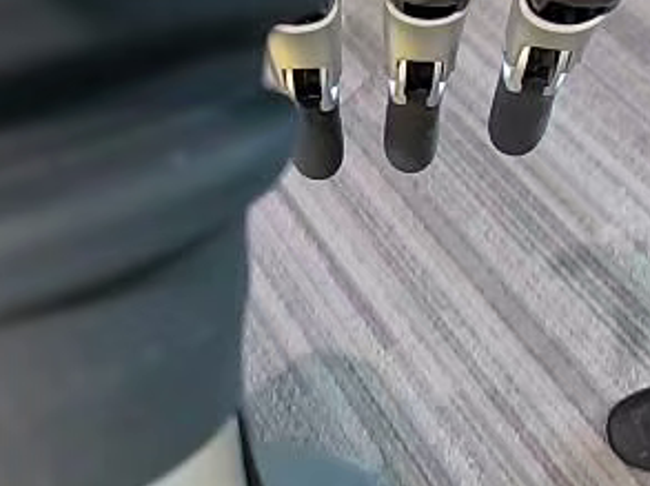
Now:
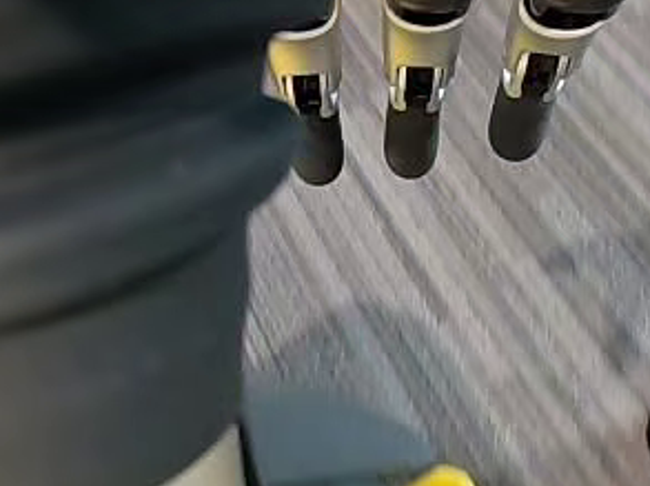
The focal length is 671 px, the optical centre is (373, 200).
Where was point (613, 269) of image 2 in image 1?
[541, 285]
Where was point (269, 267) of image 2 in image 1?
hidden
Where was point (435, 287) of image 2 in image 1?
[380, 317]
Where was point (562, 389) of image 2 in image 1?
[503, 403]
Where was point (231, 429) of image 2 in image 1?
on the gripper
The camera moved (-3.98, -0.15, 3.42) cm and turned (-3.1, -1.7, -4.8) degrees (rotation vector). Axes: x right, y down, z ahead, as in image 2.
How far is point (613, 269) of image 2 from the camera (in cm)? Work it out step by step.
In image 1: (541, 285)
Lens distortion: small
With the camera's turn undone = (541, 285) rotated by (3.1, 1.7, 4.8) degrees = (555, 263)
Disparity in x = 555 − 613 = -58 px
Pixels from centre = 555 − 373 = 182 px
Depth = (focal length × move right − pixels from centre × move ahead) / disparity = (671 × (-3.98) − 182 × 3.42) / (-58) = (-2670.58 − 622.44) / (-58) = -3293.02 / (-58) = 56.8 cm
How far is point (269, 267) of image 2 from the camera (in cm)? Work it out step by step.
In image 1: hidden, so can't triangulate
Depth ≈ 70.4 cm
